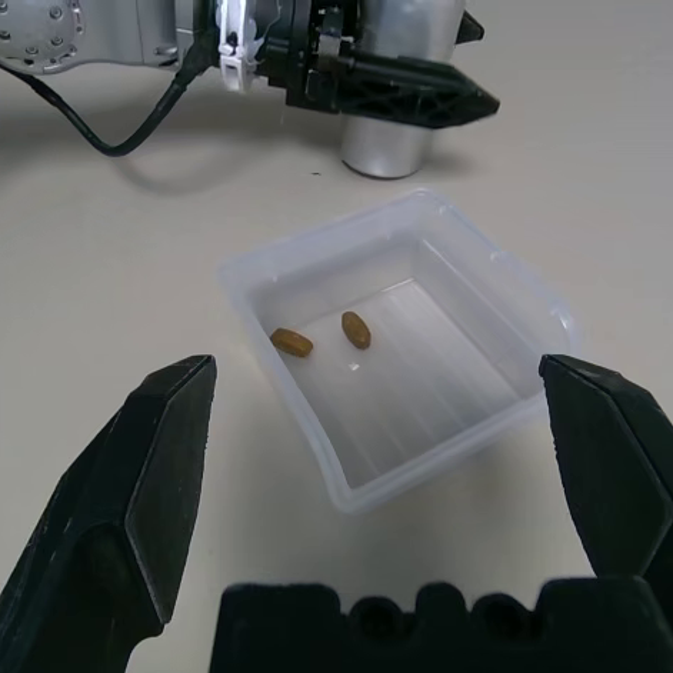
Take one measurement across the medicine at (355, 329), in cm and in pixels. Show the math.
Actual span ≈ 1.7 cm
Edge pixels: (345, 314), (368, 348)
Apparent span = sqrt((368 - 345)^2 + (348 - 314)^2) = 41 px
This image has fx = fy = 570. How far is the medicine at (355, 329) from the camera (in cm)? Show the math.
Distance from the camera = focal length * actual span / apparent span = 570 * 1.7 / 41 = 23.6 cm
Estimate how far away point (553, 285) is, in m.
0.253
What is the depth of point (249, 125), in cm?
34.8
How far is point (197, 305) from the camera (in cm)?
25.2
